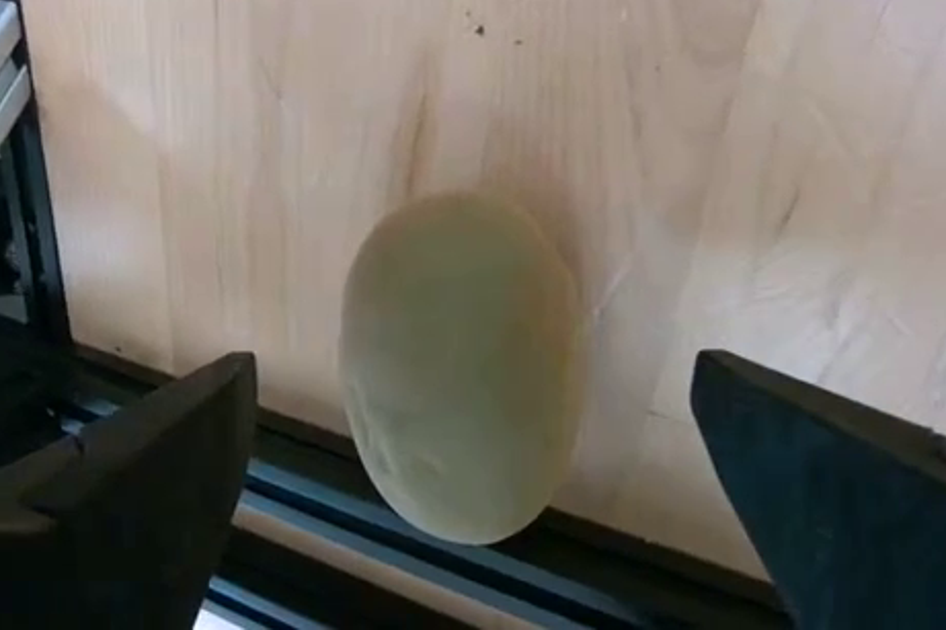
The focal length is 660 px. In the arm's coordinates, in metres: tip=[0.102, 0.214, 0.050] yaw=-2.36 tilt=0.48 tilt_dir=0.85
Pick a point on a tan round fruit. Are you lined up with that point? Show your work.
Tan round fruit: pixel (458, 353)
Going straight down, the gripper lands at: (512, 327)
Offset right in the image ~ -0.008 m
Offset up in the image ~ -0.004 m
Image right, in the arm's axes = (cos(yaw), sin(yaw)) = (cos(-2.36), sin(-2.36)) = (-0.710, -0.704)
Image up, in the arm's axes = (-sin(yaw), cos(yaw)) = (0.704, -0.710)
Move = offset right * image right + offset up * image up = -0.008 * (-0.710, -0.704) + (-0.004) * (0.704, -0.710) = (0.003, 0.008) m
New position = tip + move = (0.102, 0.214) + (0.003, 0.008) = (0.105, 0.222) m
Distance to move = sqrt(0.003**2 + 0.008**2) = 0.009 m
Lined up (within 0.02 m)? 0.009 < 0.02, so yes
